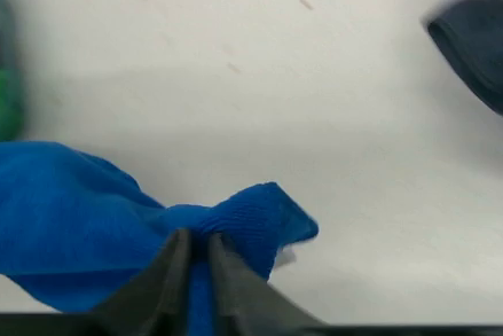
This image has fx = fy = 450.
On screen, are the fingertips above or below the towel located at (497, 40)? In the 2D image, the fingertips are below the towel located at (497, 40).
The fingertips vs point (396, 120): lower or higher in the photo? In the photo, the fingertips appear lower than point (396, 120).
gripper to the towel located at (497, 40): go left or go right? That's right.
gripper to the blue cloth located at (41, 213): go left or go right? That's left.
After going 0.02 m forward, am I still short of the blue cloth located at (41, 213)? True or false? true
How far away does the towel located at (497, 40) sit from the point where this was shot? 0.304 m, roughly.
